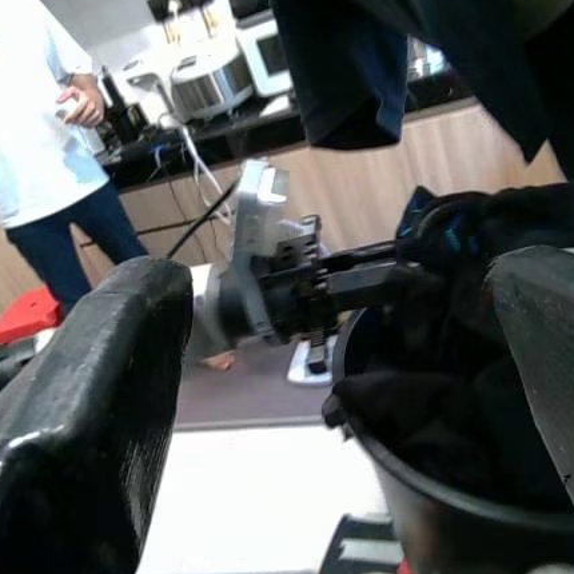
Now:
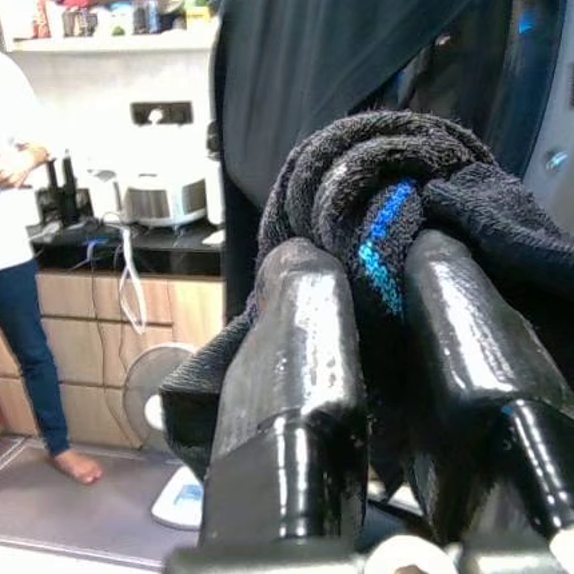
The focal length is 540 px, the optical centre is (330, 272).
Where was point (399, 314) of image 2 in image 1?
moved
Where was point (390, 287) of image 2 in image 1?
moved
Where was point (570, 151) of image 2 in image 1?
out of view
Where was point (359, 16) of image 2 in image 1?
out of view
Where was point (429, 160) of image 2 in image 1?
moved
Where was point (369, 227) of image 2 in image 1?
moved
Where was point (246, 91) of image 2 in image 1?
out of view
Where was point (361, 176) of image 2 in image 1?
moved
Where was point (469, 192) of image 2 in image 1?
moved
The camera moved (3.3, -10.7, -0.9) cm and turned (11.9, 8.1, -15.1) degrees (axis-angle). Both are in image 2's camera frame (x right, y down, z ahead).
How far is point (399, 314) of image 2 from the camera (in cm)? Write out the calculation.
Match in image 1: it moved, so can't triangulate
Depth by eye ≈ 7.9 cm
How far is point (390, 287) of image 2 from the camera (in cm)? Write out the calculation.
Match in image 1: it moved, so can't triangulate
Depth by eye ≈ 7.9 cm
